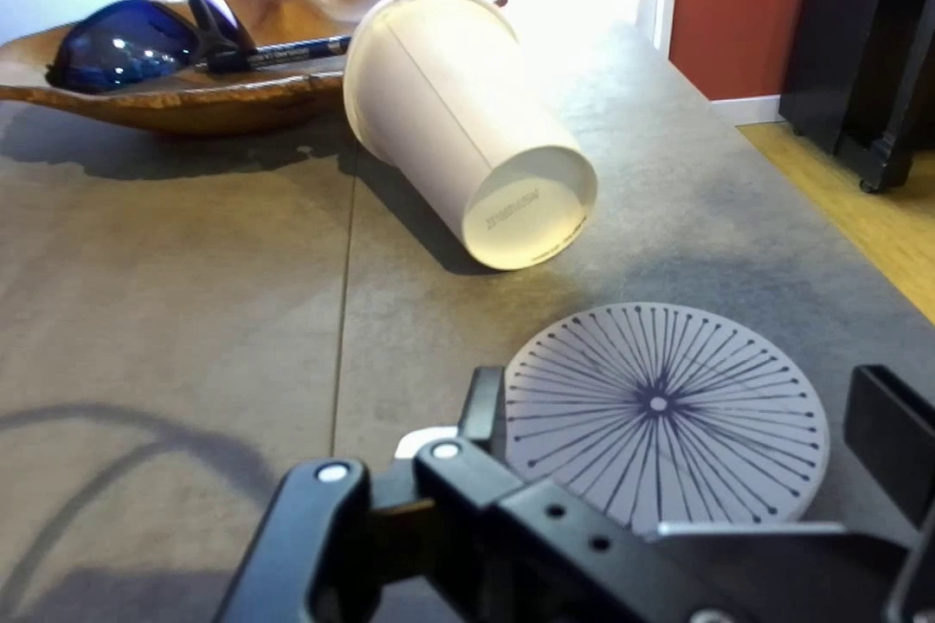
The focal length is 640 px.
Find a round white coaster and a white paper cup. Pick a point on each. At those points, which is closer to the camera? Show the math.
Round white coaster: at (660, 416), depth ≈ 19.5 cm
White paper cup: at (461, 121), depth ≈ 23.9 cm
Comparison: 19.5 < 23.9
Closer to the camera: round white coaster
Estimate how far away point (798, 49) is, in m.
1.962
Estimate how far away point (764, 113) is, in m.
2.144
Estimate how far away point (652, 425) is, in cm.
19.3
